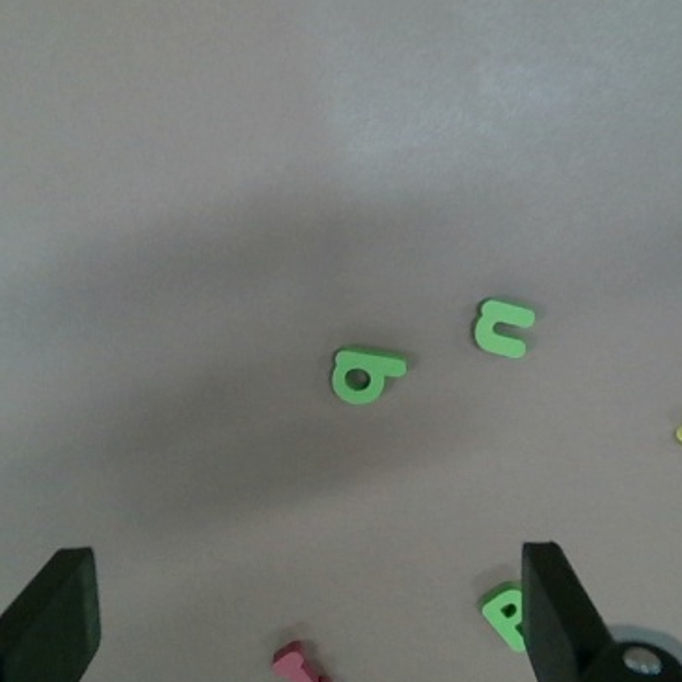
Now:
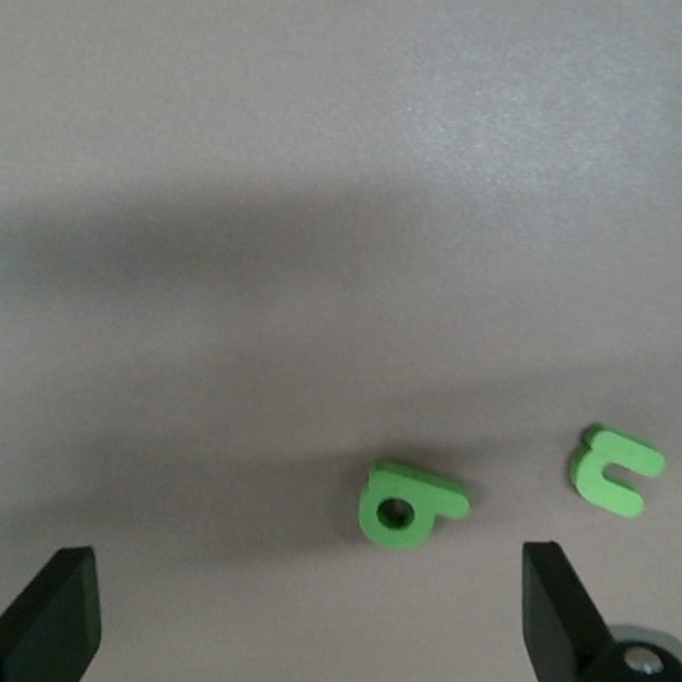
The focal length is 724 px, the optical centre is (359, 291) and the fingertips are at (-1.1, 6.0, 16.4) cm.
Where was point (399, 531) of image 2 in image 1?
[361, 391]
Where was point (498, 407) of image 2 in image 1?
[416, 296]
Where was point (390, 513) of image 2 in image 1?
[354, 379]
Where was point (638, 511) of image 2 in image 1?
[523, 353]
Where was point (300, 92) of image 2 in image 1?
[246, 107]
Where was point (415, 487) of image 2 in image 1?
[368, 359]
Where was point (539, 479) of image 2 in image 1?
[453, 342]
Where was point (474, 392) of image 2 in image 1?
[398, 289]
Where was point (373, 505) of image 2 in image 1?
[341, 376]
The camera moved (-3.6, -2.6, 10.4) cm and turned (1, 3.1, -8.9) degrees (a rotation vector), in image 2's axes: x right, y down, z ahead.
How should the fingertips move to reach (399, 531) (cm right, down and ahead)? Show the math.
Same point in image 1: (361, 391)
Lens distortion: small
With the camera's turn undone = (361, 391) rotated by (-1, -3.1, 8.9) degrees = (305, 400)
Parallax in y = 400 - 531 = -131 px
Pixels from centre = 400 - 291 = 109 px
Depth = (focal length * move down - pixels from centre * move ahead) / parallax = (724 * (-2.6) - 109 * 10.4) / (-131) = (-1882.4 - 1133.6) / (-131) = -3016 / (-131) = 23.0 cm
Right of the camera = (x - centre x) * depth / focal length = (399 - 359) * 23.0 / 724 = 1.3 cm
Down from the camera = (y - centre y) * depth / focal length = (531 - 291) * 23.0 / 724 = 7.6 cm
Offset = (right, down, depth) - fingertips = (1.3, 7.6, 23.0) - (-1.1, 6.0, 16.4) = (2.4, 1.6, 6.6) cm
Would the fingertips close on that exact spot? no
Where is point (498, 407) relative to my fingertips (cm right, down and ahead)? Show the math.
Same point in image 1: (416, 296)
Lens distortion: small
With the camera's turn undone = (416, 296) rotated by (-1, -3.1, 8.9) degrees = (374, 314)
Parallax in x = 374 - 498 = -124 px
Pixels from centre = 374 - 359 = 15 px
Depth = (focal length * move right - pixels from centre * move ahead) / parallax = (724 * (-3.6) - 15 * 10.4) / (-124) = (-2606.4 - 156) / (-124) = -2762.4 / (-124) = 22.3 cm
Right of the camera = (x - centre x) * depth / focal length = (498 - 359) * 22.3 / 724 = 4.3 cm
Down from the camera = (y - centre y) * depth / focal length = (407 - 291) * 22.3 / 724 = 3.6 cm
Offset = (right, down, depth) - fingertips = (4.3, 3.6, 22.3) - (-1.1, 6.0, 16.4) = (5.4, -2.4, 5.9) cm
Would the fingertips close on that exact spot? no
